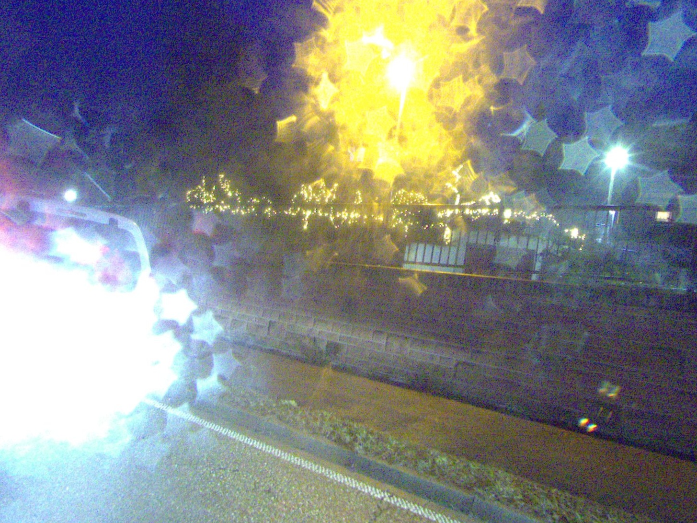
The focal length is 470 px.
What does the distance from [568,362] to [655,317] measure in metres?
1.08

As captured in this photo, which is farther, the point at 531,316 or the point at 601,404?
the point at 531,316

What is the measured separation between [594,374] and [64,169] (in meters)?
6.00

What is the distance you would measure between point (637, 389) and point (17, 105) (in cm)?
664

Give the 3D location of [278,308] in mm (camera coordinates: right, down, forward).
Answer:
(-1268, 828, 8500)

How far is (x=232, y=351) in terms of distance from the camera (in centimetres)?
875

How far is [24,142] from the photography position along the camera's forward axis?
11.0 ft

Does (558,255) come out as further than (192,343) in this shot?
Yes

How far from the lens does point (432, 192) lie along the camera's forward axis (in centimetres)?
2453

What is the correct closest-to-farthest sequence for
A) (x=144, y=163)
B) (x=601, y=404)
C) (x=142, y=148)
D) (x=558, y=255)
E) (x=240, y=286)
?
(x=601, y=404), (x=240, y=286), (x=558, y=255), (x=142, y=148), (x=144, y=163)

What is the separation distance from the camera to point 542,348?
6.14 metres

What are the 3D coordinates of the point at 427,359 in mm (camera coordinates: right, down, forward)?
(1159, 1388, 6889)

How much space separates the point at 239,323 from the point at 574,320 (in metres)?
5.81

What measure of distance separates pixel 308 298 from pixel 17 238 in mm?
5110

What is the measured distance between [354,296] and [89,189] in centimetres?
453

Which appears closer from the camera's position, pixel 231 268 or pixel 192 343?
pixel 192 343

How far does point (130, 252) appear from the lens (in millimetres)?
4340

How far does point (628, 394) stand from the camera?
18.3 feet

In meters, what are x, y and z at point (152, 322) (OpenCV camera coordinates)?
(-1.84, 0.56, 4.41)

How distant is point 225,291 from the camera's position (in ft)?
30.4

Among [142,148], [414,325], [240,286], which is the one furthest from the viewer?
[142,148]

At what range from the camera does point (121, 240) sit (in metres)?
4.27

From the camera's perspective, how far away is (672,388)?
539 cm
